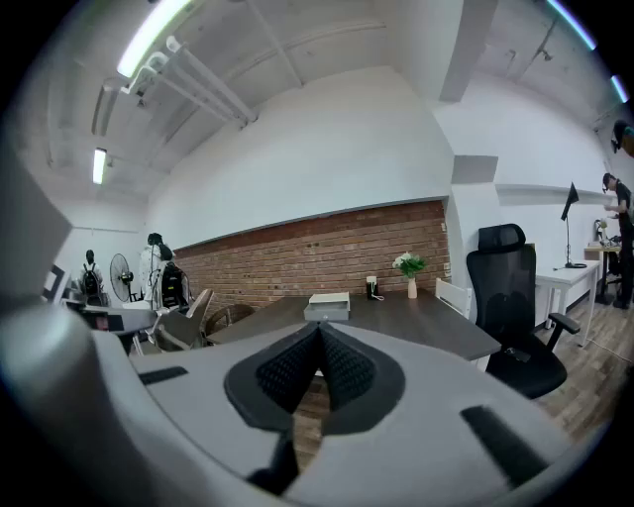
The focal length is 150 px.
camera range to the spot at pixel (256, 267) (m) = 1.46
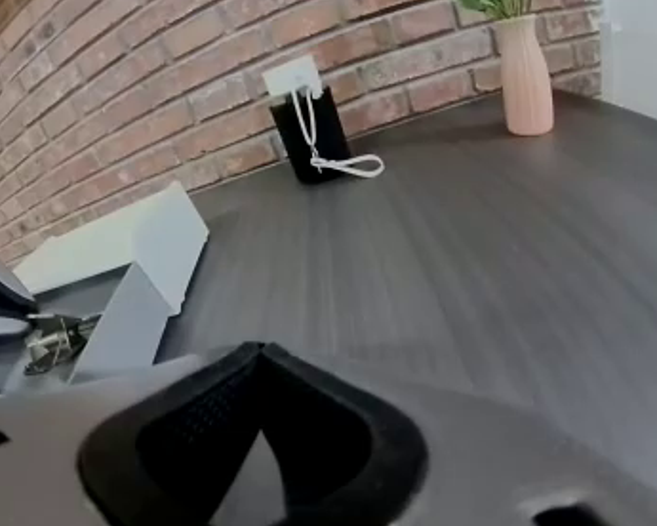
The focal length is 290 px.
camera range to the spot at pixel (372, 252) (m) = 0.24
